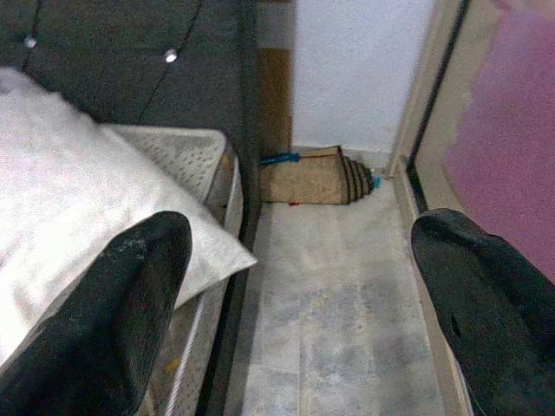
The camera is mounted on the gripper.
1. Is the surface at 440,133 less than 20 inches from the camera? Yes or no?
No
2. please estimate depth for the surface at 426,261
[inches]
3.7 inches
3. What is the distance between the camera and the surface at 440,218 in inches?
3.6 inches
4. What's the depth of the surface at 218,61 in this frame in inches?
25.6 inches
